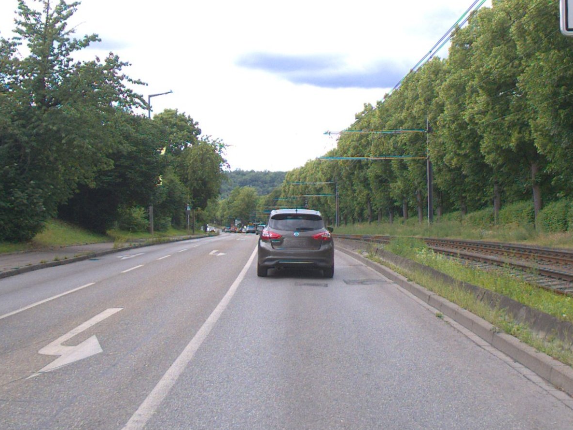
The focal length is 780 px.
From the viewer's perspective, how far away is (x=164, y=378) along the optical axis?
688 centimetres

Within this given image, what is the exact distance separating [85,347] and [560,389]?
4.87 metres

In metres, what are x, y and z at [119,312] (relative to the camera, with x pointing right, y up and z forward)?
(-2.43, -1.35, 11.56)

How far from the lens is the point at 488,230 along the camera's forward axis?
156 ft

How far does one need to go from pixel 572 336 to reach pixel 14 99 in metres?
28.3

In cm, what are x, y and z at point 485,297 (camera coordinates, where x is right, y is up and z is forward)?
(296, -118, 1152)

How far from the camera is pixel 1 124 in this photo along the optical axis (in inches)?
1174

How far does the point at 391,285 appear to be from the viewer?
16048 millimetres

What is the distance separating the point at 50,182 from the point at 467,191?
33507mm

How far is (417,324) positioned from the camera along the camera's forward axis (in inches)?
405

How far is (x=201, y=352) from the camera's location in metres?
8.18

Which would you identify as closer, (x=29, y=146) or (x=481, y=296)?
(x=481, y=296)

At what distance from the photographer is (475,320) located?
1009cm

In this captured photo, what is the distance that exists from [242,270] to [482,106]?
26.1 meters

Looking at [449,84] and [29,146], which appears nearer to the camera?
[29,146]

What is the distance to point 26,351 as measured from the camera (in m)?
8.37

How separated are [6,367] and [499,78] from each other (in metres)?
35.9

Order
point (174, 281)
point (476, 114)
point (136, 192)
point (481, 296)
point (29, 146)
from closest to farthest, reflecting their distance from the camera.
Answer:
point (481, 296) → point (174, 281) → point (29, 146) → point (476, 114) → point (136, 192)

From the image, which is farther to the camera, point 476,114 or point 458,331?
point 476,114

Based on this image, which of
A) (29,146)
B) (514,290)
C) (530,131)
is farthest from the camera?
(530,131)

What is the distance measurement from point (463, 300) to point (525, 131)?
30515 millimetres

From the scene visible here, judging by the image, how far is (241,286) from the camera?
50.9 ft

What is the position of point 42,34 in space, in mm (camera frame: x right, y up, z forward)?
(-9715, 6862, 31357)
